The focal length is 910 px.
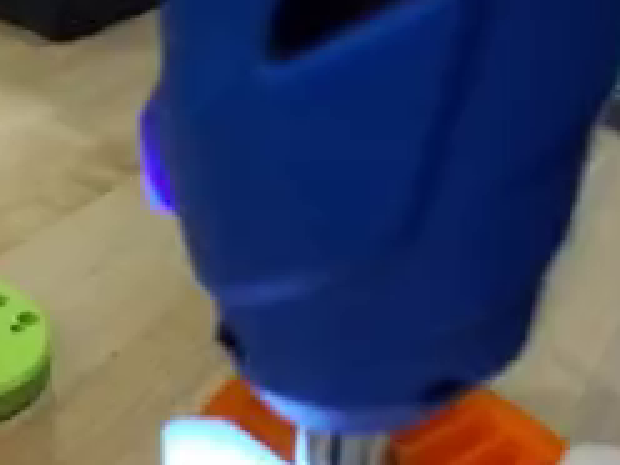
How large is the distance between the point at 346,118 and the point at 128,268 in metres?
0.383

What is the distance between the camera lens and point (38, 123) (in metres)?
0.599

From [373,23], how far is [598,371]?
1.413 feet

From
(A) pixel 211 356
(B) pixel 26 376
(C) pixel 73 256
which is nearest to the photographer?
(B) pixel 26 376

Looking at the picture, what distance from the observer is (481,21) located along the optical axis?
0.111 metres

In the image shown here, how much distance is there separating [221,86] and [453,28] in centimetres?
3.0

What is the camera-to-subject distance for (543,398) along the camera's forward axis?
479 millimetres

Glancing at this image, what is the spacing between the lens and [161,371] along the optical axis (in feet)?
1.381

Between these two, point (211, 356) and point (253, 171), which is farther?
point (211, 356)

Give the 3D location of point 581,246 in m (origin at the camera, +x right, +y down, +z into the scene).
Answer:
(0.167, 0.011, 0.625)

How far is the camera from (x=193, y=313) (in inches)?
18.30

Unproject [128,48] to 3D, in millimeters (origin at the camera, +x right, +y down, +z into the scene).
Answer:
(-146, -149, 737)

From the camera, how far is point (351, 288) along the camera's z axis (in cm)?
12.6

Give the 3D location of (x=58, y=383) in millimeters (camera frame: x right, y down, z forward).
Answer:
(-112, 68, 396)

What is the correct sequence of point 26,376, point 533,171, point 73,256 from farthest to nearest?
point 73,256 > point 26,376 > point 533,171

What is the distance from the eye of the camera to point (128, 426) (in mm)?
385

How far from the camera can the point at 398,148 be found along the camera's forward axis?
11.6 cm

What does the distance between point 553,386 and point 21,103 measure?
1.259 ft

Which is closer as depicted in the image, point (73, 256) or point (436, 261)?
point (436, 261)

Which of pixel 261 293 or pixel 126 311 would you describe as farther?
pixel 126 311

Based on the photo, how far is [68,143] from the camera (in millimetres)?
585

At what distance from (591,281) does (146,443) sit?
31.9cm
